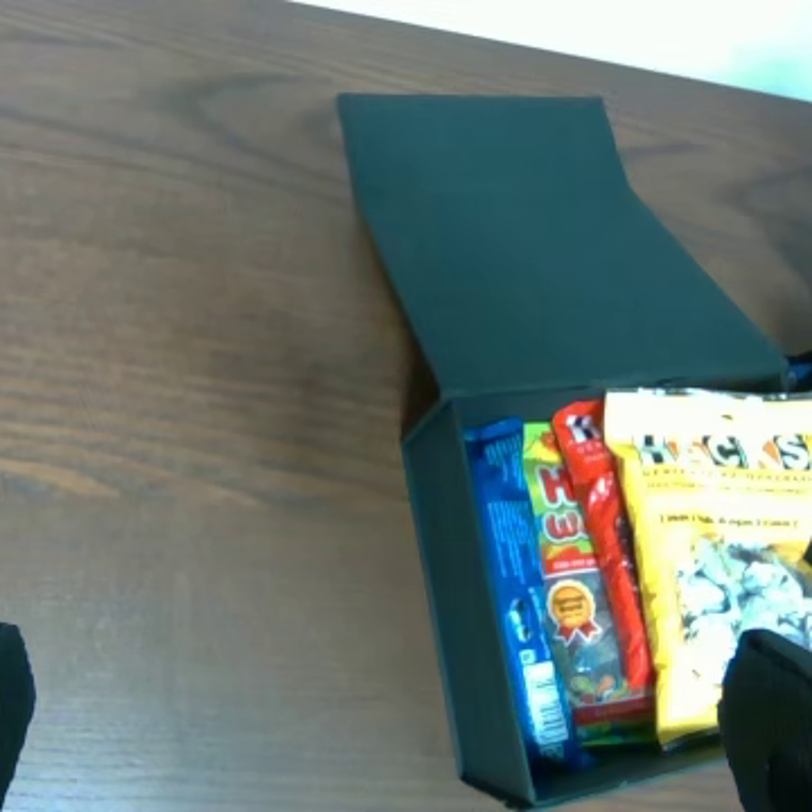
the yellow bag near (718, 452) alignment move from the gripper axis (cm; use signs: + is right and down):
(+17.6, +11.1)
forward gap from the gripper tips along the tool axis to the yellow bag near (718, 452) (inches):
9.9
